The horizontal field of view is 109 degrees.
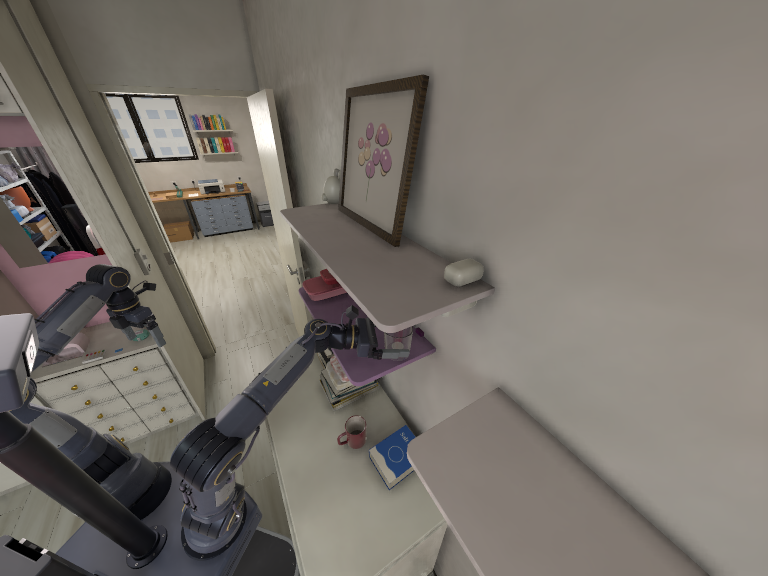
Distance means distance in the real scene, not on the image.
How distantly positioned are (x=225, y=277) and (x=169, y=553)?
3.764 meters

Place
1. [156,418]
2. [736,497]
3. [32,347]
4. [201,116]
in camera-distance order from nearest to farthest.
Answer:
[736,497] < [32,347] < [156,418] < [201,116]

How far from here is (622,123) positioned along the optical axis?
32.6 centimetres

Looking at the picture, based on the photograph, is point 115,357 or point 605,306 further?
point 115,357

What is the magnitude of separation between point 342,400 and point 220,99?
5942 mm

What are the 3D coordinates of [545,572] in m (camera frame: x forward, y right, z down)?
(0.369, 0.218, 0.384)

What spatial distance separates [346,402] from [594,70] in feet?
4.005

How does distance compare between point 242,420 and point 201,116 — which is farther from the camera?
point 201,116

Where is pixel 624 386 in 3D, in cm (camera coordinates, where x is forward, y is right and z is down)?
(39.9, 35.0, 14.4)

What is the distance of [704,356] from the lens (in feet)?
1.041

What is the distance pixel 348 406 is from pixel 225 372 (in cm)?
185.9

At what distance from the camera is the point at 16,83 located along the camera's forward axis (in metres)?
1.028

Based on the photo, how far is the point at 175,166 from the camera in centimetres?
494.3

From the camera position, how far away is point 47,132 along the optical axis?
1.136 metres

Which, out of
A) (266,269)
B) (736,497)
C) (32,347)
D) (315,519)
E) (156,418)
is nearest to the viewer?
(736,497)

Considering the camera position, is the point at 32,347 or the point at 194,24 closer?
the point at 32,347

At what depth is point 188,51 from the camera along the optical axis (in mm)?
1668

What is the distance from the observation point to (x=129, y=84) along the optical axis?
1.610 metres

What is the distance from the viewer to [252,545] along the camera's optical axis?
1.302m

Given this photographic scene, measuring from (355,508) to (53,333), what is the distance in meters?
0.936

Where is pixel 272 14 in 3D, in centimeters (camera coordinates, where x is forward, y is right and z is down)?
(128.1, -52.2, -128.0)

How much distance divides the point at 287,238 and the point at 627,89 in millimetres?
1825

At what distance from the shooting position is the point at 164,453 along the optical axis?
189.5cm
